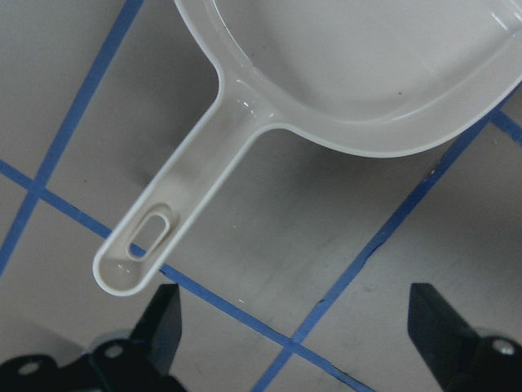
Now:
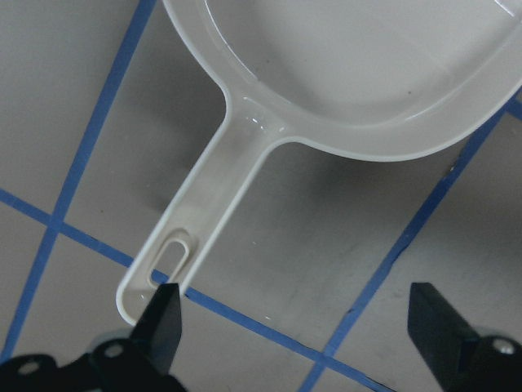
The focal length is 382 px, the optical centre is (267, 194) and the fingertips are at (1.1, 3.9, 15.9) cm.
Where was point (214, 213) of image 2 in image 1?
[197, 191]
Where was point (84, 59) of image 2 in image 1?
[80, 24]
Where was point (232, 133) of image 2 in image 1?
[222, 114]
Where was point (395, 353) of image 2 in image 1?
[361, 345]
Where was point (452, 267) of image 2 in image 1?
[423, 267]
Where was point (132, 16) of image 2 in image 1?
out of view
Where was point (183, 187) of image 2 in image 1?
[169, 163]
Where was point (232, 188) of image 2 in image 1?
[218, 168]
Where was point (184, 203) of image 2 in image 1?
[169, 179]
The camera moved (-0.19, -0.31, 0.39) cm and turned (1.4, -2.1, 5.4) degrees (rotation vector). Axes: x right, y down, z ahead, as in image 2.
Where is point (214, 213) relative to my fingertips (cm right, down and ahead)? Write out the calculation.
Same point in image 1: (197, 191)
Lens distortion: small
Without the rotation = (197, 191) rotated by (-1.4, 2.1, -5.4) degrees = (212, 206)
Disparity in y = 206 - 213 = -7 px, too small to triangulate
Depth by eye ≈ 20.8 cm
Right of the camera = (x - centre x) × depth / focal length = (214 - 267) × 20.8 / 382 = -2.9 cm
Down from the camera = (y - centre y) × depth / focal length = (213 - 194) × 20.8 / 382 = 1.0 cm
Offset = (right, down, depth) - fingertips = (-2.9, 1.0, 20.8) - (1.1, 3.9, 15.9) = (-4.0, -2.9, 4.9) cm
If I closed now, would that point be between the fingertips? no
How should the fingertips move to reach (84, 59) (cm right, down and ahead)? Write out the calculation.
Same point in image 1: (80, 24)
Lens distortion: small
Without the rotation = (80, 24) rotated by (-1.4, 2.1, -5.4) degrees = (85, 55)
Disparity in y = 55 - 59 = -4 px, too small to triangulate
Depth by eye ≈ 25.5 cm
Right of the camera = (x - centre x) × depth / focal length = (84 - 267) × 25.5 / 382 = -12.2 cm
Down from the camera = (y - centre y) × depth / focal length = (59 - 194) × 25.5 / 382 = -9.0 cm
Offset = (right, down, depth) - fingertips = (-12.2, -9.0, 25.5) - (1.1, 3.9, 15.9) = (-13.3, -12.9, 9.6) cm
If I closed now, would that point be between the fingertips? no
